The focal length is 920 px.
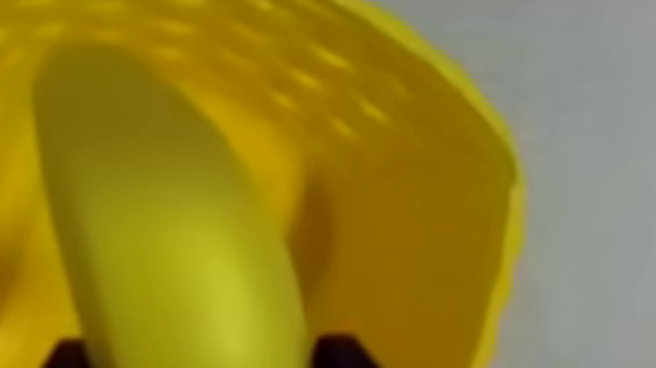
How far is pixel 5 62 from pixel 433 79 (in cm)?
13.6

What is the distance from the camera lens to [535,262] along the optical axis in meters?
0.402

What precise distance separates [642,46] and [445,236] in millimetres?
215

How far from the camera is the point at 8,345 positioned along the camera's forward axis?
1.039 ft

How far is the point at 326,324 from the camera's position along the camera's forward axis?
33.6cm

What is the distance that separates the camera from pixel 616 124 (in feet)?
1.410

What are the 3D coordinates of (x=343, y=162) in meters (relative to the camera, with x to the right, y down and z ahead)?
(0.006, -0.008, 0.335)

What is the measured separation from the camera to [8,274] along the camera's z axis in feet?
1.047

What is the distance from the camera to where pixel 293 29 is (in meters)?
0.294

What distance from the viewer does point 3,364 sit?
12.43 inches

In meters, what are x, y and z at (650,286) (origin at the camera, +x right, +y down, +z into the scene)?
(0.154, 0.047, 0.416)

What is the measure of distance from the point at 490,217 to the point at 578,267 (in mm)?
150

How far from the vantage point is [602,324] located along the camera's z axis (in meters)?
0.405

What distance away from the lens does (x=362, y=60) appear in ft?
0.967

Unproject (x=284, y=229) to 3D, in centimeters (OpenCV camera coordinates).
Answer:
(-1.7, 1.7, 35.5)
